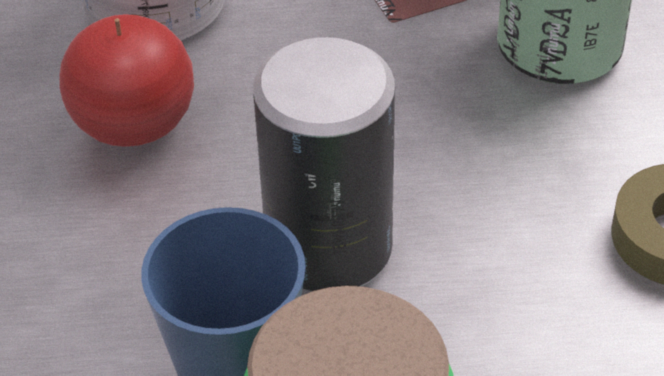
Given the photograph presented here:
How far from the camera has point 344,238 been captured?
724 mm

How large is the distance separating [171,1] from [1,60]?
0.111 meters

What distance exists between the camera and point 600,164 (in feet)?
2.679

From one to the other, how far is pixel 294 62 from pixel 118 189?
6.37 inches

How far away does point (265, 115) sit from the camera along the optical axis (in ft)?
2.230

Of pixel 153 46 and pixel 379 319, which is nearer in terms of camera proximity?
pixel 379 319

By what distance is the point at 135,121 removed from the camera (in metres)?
0.793

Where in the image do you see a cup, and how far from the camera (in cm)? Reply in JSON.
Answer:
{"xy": [219, 286], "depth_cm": 71.3}

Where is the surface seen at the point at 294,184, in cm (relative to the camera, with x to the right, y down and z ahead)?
(-1.8, -0.2, 69.9)

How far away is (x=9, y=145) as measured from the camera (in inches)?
32.91

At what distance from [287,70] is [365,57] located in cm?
3.7

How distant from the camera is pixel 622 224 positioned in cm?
76.2

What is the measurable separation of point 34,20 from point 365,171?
0.304m

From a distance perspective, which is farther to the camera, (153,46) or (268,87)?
(153,46)

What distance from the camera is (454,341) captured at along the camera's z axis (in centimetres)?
73.8

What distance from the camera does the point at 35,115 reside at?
85.2 cm

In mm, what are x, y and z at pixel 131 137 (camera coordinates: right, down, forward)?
(-108, -27, 803)

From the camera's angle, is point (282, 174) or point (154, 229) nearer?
point (282, 174)
